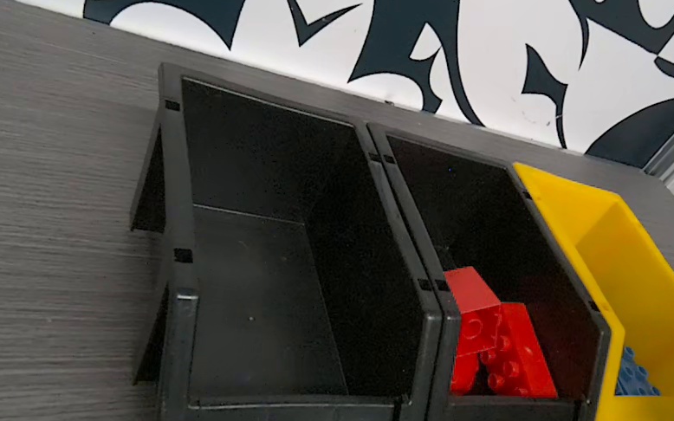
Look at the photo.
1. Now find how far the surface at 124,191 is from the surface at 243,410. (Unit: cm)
17.3
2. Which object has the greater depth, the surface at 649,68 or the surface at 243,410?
surface at 649,68
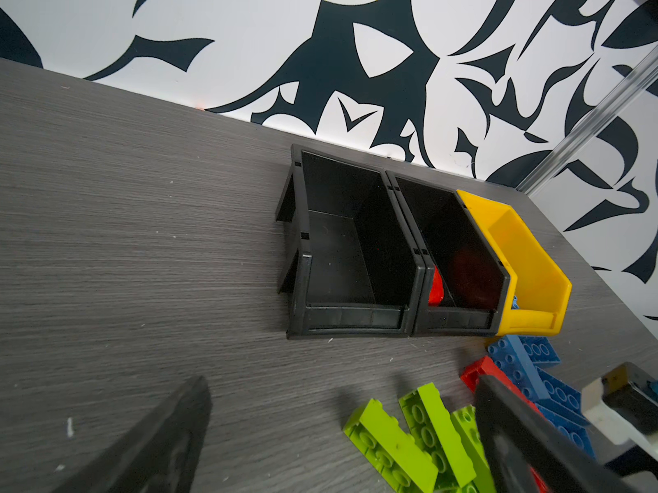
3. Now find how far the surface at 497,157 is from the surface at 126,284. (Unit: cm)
78.6
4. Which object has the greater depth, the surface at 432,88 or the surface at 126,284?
surface at 432,88
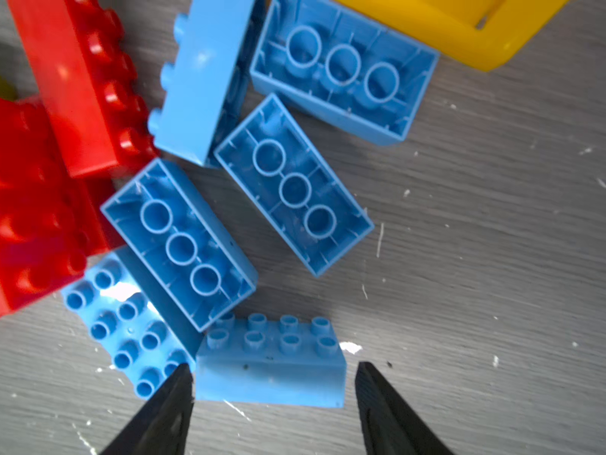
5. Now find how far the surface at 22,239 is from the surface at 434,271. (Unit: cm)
17.0
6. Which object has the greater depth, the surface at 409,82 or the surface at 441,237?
surface at 441,237
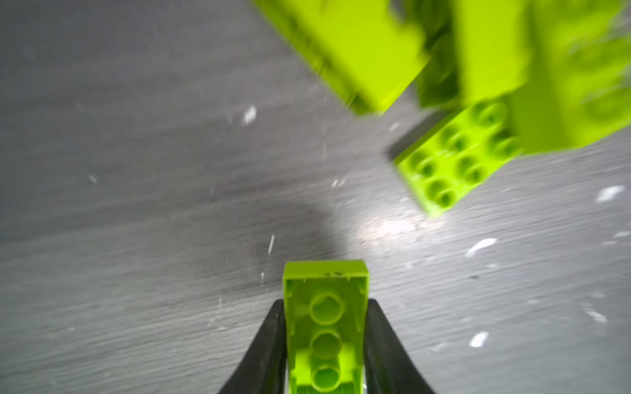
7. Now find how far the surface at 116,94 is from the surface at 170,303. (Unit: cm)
9.3
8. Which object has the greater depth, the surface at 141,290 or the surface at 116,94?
surface at 141,290
